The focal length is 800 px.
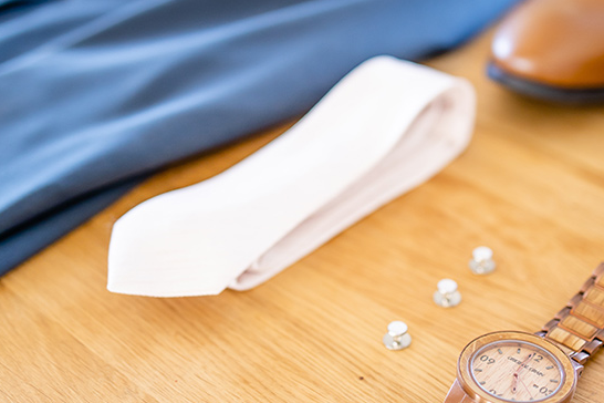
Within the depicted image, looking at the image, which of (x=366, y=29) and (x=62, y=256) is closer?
(x=62, y=256)

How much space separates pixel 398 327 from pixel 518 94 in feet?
0.81

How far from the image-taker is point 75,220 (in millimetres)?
490

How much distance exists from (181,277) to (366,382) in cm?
11

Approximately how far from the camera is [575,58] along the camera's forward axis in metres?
0.50

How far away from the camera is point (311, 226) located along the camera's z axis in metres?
0.46

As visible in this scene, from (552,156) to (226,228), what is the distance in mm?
220

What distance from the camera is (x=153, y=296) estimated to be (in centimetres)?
42

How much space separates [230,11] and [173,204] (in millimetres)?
226

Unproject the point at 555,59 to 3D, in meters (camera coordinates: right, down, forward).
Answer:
(0.17, -0.09, 0.51)

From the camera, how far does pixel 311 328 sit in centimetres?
41

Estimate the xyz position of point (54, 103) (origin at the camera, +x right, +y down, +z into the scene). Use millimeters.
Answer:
(-161, -64, 529)

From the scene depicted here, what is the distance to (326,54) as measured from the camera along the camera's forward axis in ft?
1.82

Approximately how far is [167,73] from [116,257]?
171mm

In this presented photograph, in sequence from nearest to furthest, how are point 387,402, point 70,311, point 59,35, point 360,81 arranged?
point 387,402 → point 70,311 → point 360,81 → point 59,35

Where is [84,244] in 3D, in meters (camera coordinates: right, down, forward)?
(-0.13, 0.02, 0.49)

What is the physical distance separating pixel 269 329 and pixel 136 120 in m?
0.18

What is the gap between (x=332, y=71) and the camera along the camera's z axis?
55 centimetres

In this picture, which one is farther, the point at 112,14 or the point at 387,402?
the point at 112,14

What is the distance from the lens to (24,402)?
392 mm

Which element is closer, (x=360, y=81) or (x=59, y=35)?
(x=360, y=81)

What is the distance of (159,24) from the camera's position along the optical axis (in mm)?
597

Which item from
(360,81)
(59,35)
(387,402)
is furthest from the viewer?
(59,35)
